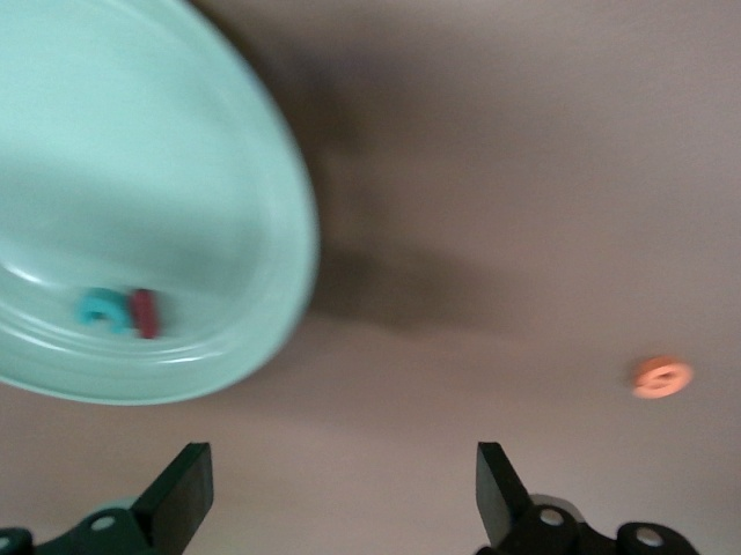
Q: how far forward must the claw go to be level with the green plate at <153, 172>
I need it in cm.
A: It's 2.5 centimeters.
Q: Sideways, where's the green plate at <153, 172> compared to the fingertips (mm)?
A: 79 millimeters to the left, roughly.
